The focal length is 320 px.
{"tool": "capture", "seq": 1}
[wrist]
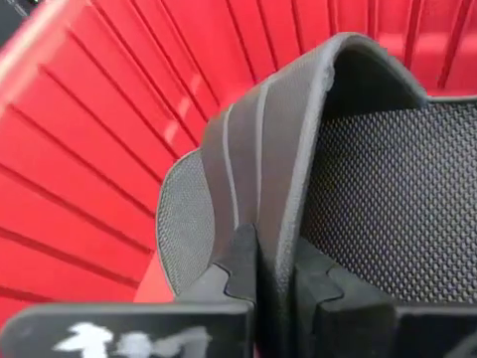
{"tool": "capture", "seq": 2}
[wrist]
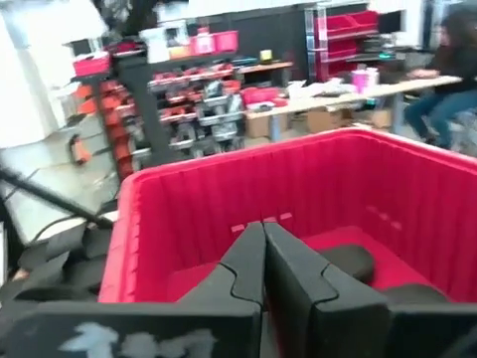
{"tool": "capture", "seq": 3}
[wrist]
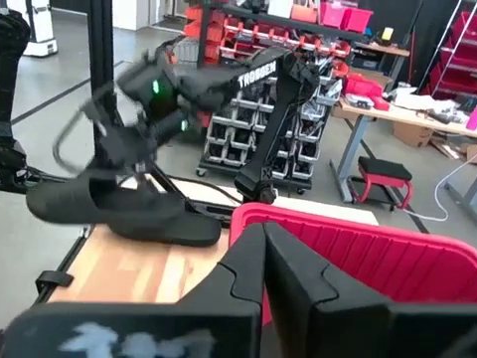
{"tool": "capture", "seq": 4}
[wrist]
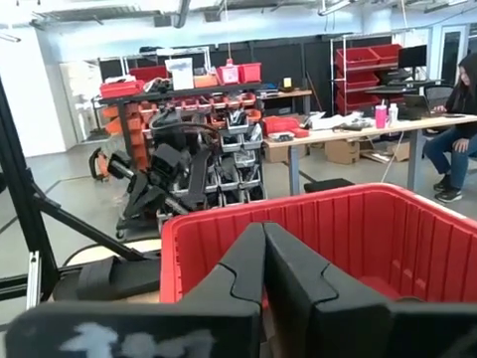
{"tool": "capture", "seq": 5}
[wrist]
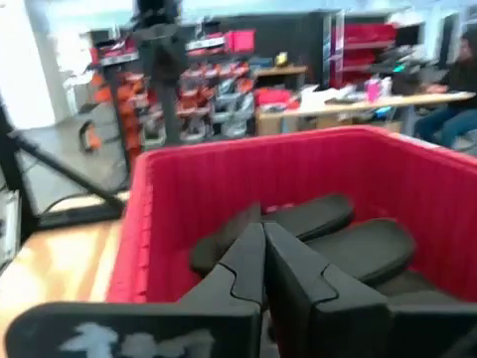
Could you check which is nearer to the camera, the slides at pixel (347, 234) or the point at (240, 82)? The slides at pixel (347, 234) is closer.
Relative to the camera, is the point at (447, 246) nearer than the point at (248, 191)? Yes
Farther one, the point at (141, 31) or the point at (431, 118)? Farther: the point at (431, 118)
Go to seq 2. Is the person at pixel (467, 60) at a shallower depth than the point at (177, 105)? No
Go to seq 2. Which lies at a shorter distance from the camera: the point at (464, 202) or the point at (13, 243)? The point at (464, 202) is nearer.
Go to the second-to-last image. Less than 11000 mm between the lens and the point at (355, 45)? Yes
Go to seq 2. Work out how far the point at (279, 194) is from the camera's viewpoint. I'd say 589 mm.
